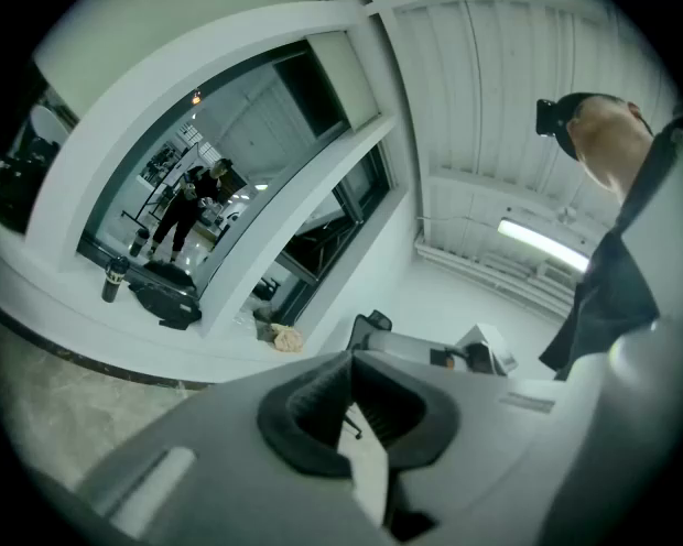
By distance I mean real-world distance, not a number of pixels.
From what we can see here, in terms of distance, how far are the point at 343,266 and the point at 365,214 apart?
664 mm

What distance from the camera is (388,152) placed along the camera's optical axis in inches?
55.18

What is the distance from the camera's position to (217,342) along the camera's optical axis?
760 millimetres

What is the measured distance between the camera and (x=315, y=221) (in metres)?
1.925

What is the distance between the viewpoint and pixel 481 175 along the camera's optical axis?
3.940 feet

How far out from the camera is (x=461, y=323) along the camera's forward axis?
209.0 centimetres

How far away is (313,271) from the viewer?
5.252 feet

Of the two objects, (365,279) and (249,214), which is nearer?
(249,214)

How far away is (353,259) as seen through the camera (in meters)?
1.540

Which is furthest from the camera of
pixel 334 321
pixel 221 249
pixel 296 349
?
pixel 334 321

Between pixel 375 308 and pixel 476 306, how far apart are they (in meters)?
1.584

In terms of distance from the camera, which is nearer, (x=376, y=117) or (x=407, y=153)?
(x=376, y=117)

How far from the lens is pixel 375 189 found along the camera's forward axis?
184.6cm

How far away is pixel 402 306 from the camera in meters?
2.570

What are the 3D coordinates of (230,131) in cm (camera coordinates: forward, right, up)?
(283.0, -271.5, 343.3)

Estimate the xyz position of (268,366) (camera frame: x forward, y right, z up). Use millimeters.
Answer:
(1121, -563, -717)

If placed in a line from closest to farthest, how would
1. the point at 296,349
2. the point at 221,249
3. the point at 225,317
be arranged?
the point at 225,317 → the point at 221,249 → the point at 296,349

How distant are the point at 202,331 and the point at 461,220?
2817mm

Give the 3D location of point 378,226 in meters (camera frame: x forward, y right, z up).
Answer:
(1.596, 0.369, 0.470)

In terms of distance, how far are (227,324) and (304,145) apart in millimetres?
2952

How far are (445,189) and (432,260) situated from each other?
1.248m

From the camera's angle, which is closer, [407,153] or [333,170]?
[333,170]

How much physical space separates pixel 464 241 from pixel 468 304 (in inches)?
38.05
